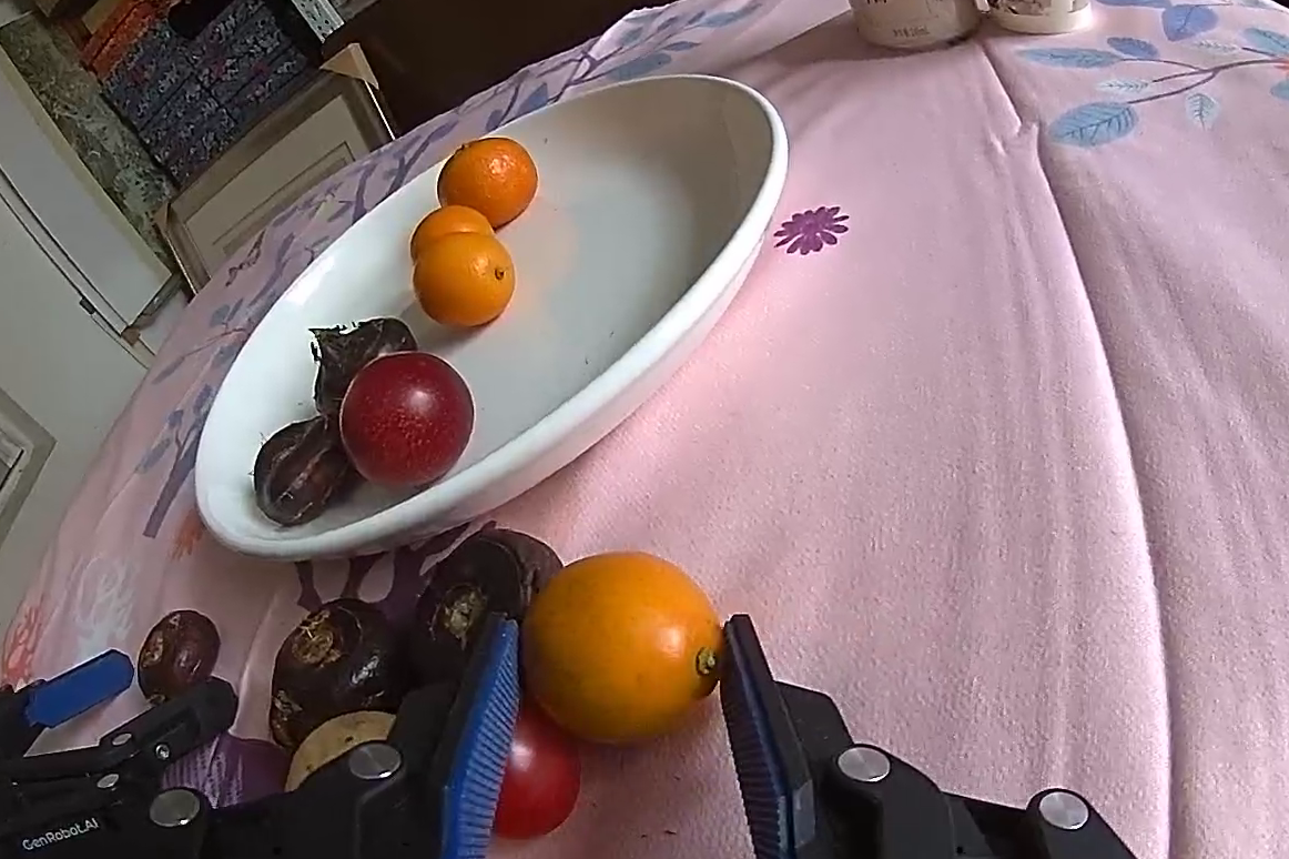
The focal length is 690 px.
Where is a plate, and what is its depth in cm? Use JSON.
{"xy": [639, 234], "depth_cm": 24.2}
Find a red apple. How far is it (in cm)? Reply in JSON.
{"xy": [405, 410], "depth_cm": 17.6}
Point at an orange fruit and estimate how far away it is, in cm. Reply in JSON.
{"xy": [620, 635], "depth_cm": 11.0}
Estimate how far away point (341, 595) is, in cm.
20.2
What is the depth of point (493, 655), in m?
0.105
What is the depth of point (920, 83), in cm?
23.8
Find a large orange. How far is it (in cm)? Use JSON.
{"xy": [491, 174], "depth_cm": 27.7}
